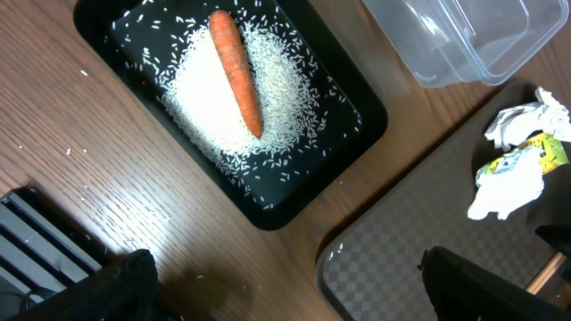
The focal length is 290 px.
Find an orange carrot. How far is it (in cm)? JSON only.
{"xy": [225, 35], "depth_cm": 28.0}
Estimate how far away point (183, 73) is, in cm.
29.5
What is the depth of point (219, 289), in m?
0.32
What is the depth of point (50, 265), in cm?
26.5
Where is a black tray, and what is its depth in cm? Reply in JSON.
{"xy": [359, 112], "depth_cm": 34.3}
